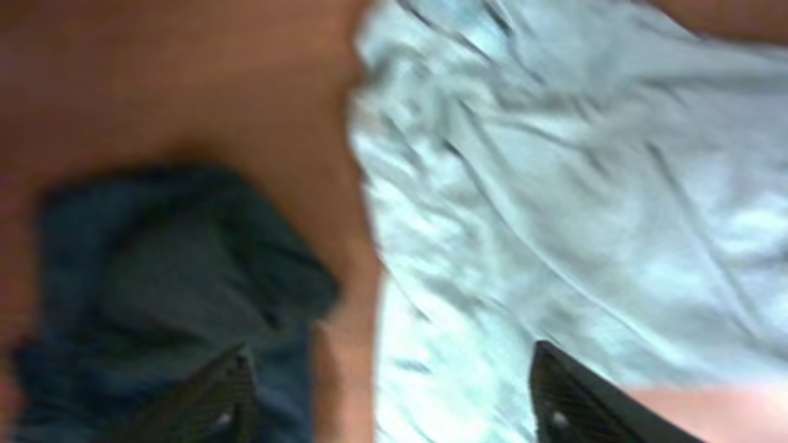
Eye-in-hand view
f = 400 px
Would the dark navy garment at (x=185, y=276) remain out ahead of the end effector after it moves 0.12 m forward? Yes
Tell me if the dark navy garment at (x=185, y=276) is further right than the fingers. No
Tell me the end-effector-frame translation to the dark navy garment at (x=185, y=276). Left by 0.165 m; down by 0.103 m; forward by 0.190 m
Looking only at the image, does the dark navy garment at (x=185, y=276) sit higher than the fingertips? Yes
